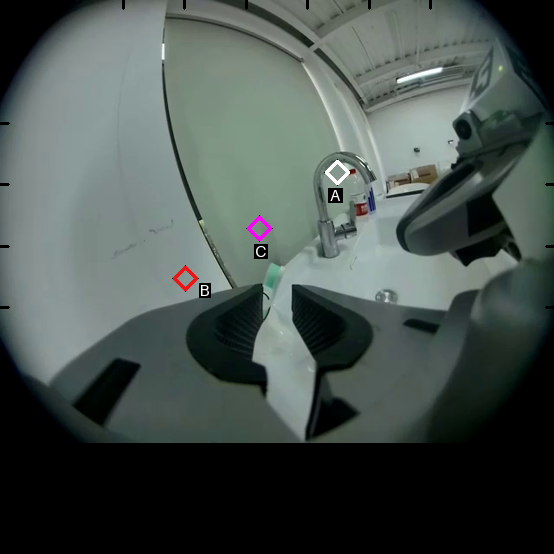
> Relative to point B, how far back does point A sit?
899 mm.
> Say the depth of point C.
476 mm.
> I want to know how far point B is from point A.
1248 mm.
